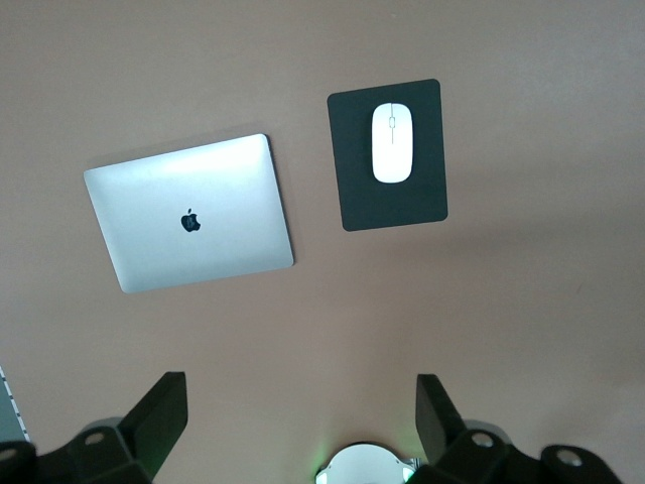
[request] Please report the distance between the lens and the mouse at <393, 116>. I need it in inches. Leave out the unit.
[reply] 22
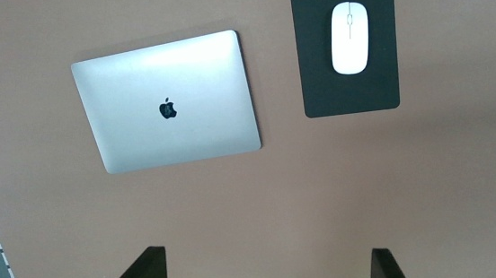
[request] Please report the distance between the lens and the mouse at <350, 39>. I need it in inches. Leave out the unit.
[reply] 22
